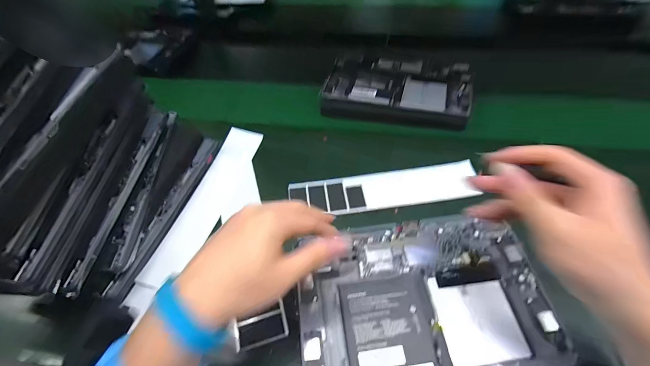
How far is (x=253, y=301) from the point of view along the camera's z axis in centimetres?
22.5

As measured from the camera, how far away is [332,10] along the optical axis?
1355mm

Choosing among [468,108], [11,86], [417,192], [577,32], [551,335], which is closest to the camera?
[11,86]

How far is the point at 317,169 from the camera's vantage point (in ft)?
1.58

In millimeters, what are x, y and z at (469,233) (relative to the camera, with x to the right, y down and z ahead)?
(171, 60, 364)

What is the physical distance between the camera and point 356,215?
0.42 meters

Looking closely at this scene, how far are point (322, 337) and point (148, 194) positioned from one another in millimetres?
280

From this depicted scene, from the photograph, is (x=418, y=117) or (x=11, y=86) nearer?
(x=11, y=86)

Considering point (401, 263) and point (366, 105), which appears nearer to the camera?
point (401, 263)

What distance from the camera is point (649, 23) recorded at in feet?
2.00

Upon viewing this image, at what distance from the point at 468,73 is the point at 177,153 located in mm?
514

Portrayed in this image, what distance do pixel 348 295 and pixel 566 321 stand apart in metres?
0.21

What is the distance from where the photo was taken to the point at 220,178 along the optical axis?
50.3 cm

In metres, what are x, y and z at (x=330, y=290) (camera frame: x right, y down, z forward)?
(0.006, 0.117, 0.336)

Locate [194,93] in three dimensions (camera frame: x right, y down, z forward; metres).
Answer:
(-0.226, -0.154, 0.533)

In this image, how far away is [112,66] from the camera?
33.1cm

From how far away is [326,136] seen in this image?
0.50m

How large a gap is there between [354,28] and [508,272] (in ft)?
4.55

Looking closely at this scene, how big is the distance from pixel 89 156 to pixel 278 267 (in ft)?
0.83

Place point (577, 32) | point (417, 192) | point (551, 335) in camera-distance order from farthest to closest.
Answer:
point (577, 32) > point (417, 192) > point (551, 335)

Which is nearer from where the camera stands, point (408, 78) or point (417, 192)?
point (417, 192)

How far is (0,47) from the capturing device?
24.9 centimetres

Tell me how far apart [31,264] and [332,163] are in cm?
35.8
